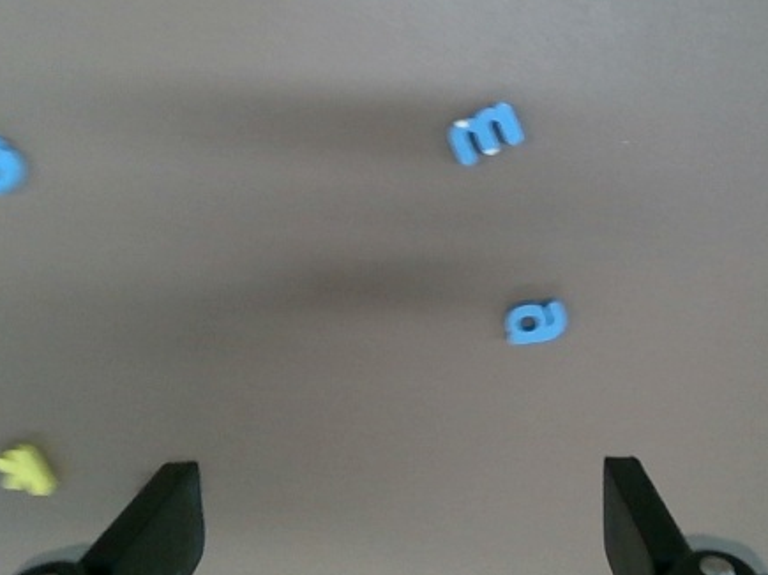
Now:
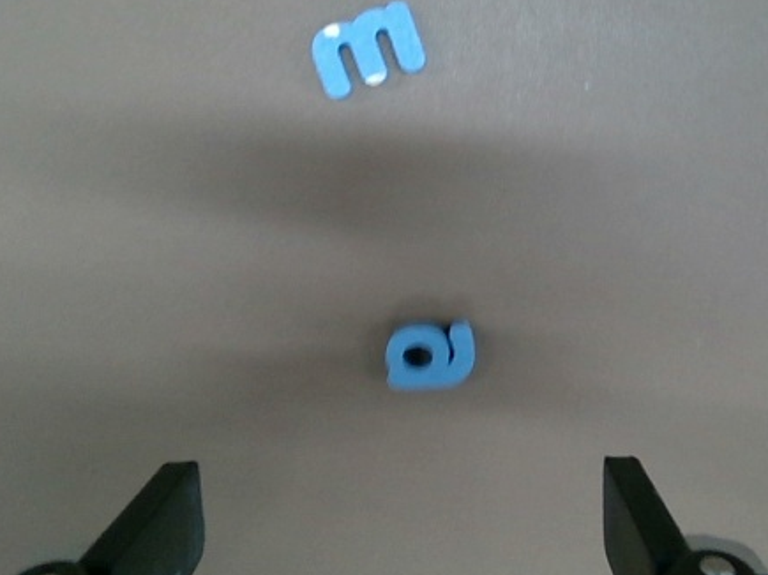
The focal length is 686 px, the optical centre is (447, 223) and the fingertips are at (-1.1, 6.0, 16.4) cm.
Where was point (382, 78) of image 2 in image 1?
[496, 150]
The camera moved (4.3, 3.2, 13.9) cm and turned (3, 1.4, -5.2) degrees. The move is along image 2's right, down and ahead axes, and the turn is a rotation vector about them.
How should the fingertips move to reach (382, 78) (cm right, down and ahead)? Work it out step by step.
In image 1: (496, 150)
Lens distortion: small
Corrected for the turn = (496, 150) rotated by (-3, -1.4, 5.2) degrees = (484, 190)
Disparity in y = 190 - 78 = 112 px
Pixels from centre = 190 - 223 = -33 px
Depth = (focal length × move down - pixels from centre × move ahead) / disparity = (686 × 3.2 - (-33) × 13.9) / 112 = (2195.2 - (-458.7)) / 112 = 2653.9 / 112 = 23.7 cm
Right of the camera = (x - centre x) × depth / focal length = (382 - 447) × 23.7 / 686 = -2.2 cm
Down from the camera = (y - centre y) × depth / focal length = (78 - 223) × 23.7 / 686 = -5.0 cm
From the fingertips = (right, down, depth) - fingertips = (-2.2, -5.0, 23.7) - (-1.1, 6.0, 16.4) = (-1.1, -11.0, 7.3) cm
If I closed now, would that point be between the fingertips? no
